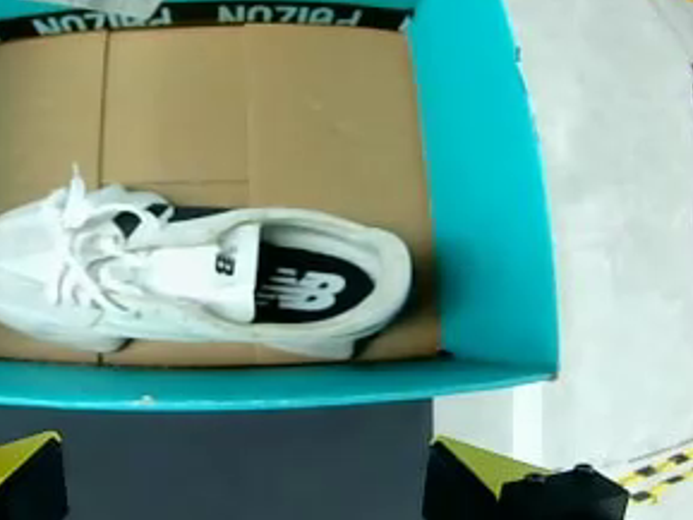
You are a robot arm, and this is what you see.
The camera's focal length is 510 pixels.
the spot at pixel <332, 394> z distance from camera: 21 cm.
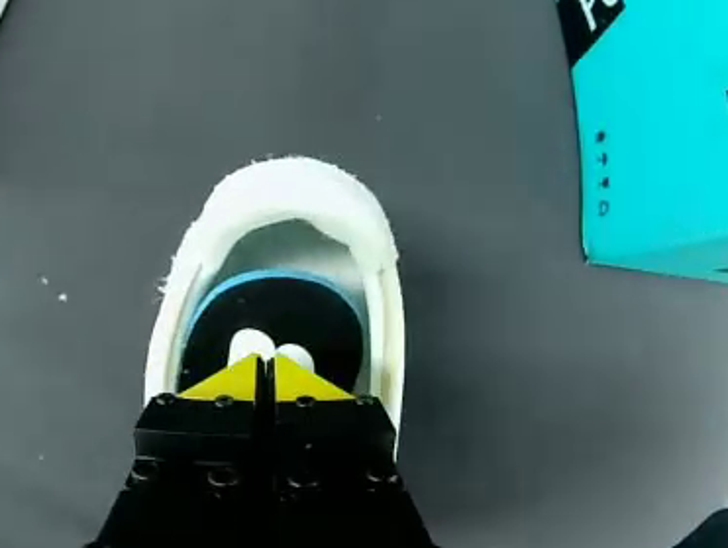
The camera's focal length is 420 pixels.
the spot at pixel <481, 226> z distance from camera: 22 cm.
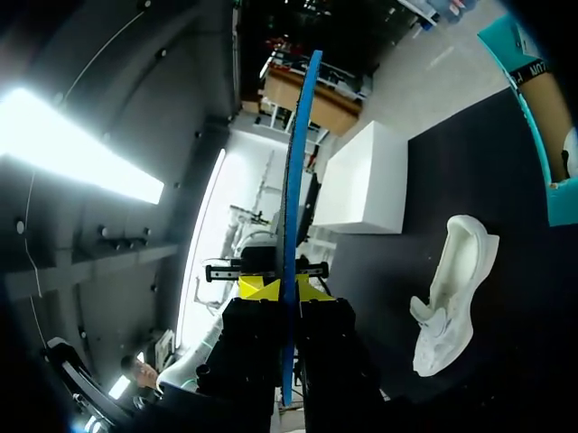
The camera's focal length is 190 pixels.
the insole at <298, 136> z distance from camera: 9 cm.
